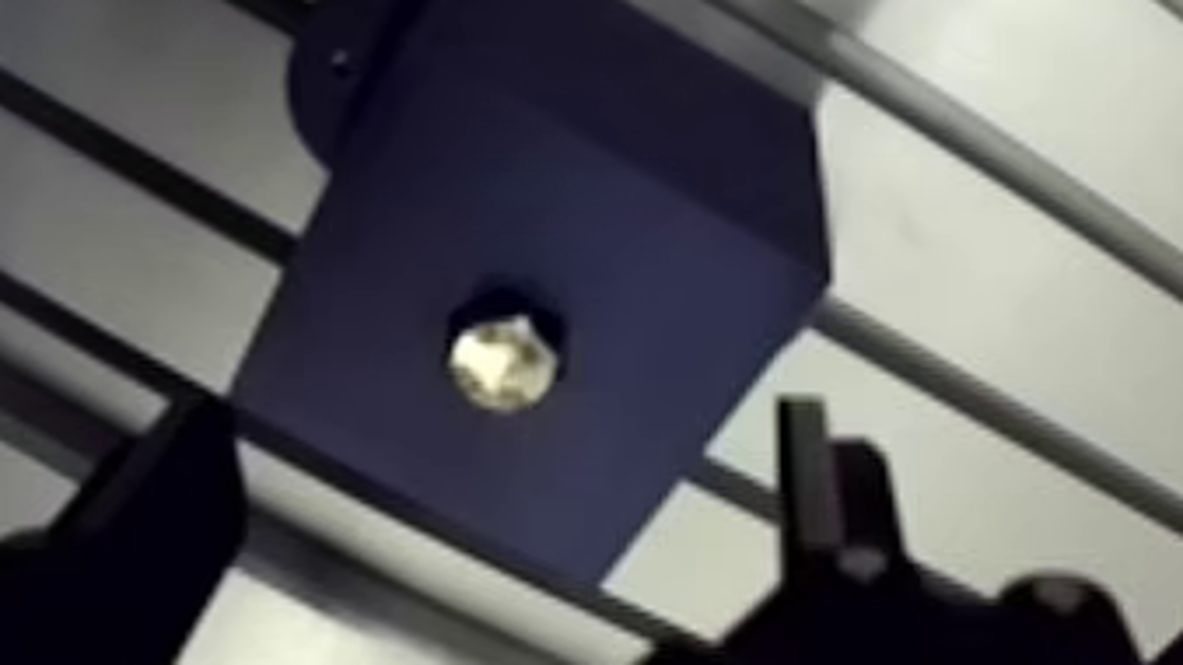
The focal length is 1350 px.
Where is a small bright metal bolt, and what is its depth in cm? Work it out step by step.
Location: (502, 355)
Opposite edges: (449, 360), (561, 360)
Size in the image = 561 − 449 = 112 px
True size ≈ 1.8 cm
Depth = focal length × true size ÷ size in the image = 1350 × 1.8 ÷ 112 = 21.7 cm
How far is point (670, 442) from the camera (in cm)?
22.0
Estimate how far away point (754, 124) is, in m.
0.241
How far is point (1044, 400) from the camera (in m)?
0.300
